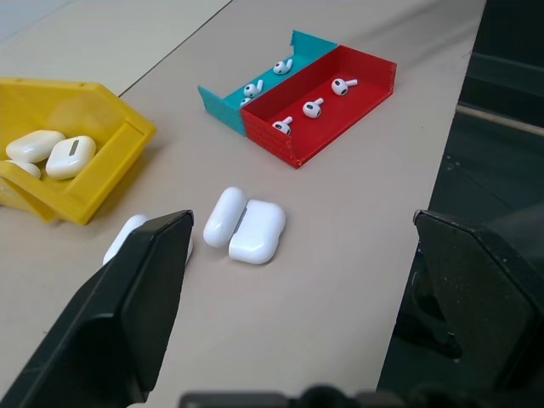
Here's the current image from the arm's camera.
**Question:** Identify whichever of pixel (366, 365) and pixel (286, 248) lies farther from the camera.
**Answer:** Pixel (286, 248).

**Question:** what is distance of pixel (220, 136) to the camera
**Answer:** 13.4 in.

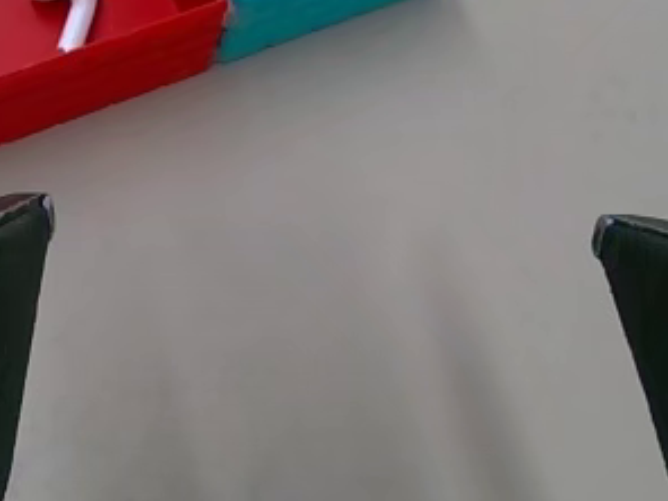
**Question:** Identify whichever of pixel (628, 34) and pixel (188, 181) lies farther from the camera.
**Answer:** Pixel (628, 34).

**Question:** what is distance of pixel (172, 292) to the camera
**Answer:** 8.4 in.

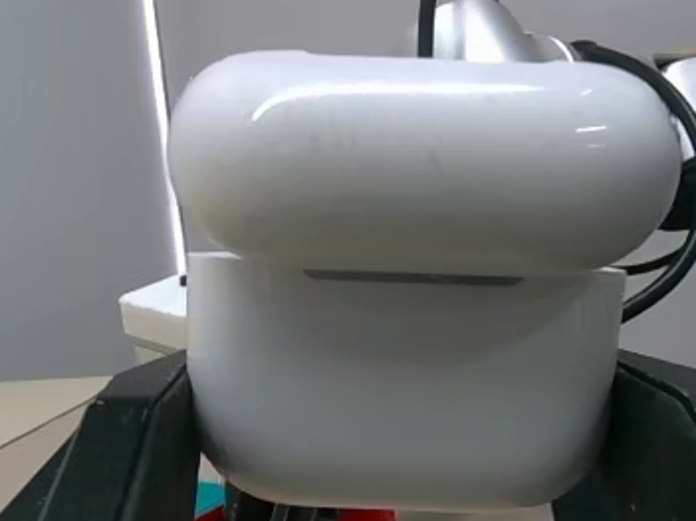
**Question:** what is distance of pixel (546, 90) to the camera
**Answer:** 2.9 in.

